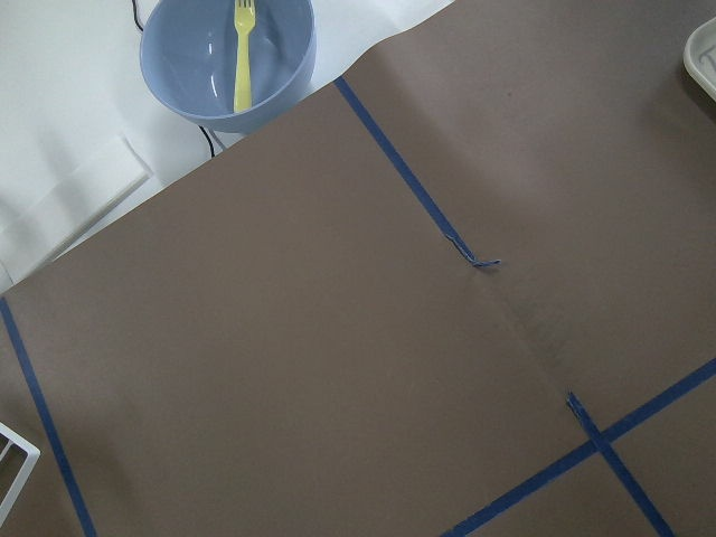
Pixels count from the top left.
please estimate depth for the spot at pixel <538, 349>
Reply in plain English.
Along the camera's viewing axis, the spot at pixel <538, 349> is 42.3 cm out.

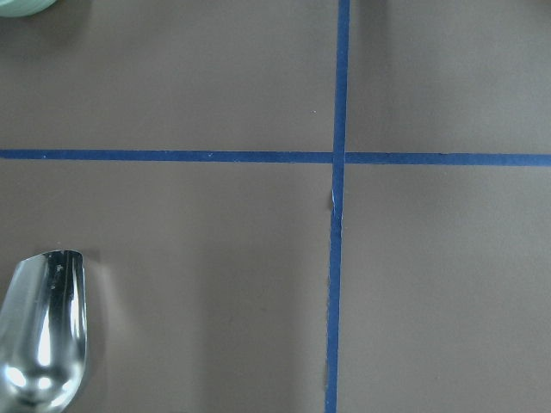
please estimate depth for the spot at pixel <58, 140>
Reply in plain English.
Along the camera's viewing axis, the spot at pixel <58, 140> is 39.2 cm out.

